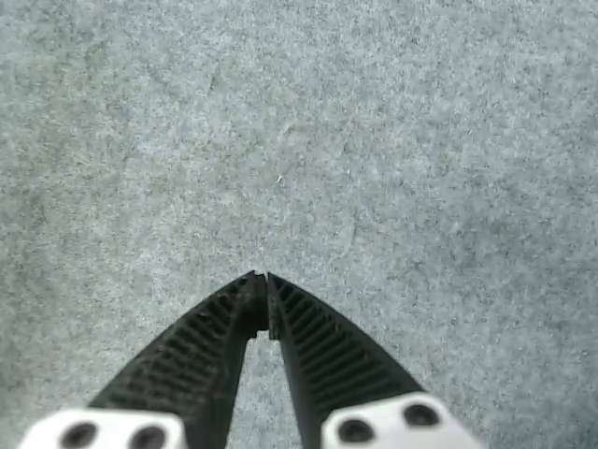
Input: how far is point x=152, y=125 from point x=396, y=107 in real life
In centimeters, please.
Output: 13.9
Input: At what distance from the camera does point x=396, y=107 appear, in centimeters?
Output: 24.0
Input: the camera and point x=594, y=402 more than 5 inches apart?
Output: Yes
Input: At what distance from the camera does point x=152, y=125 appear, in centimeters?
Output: 24.5
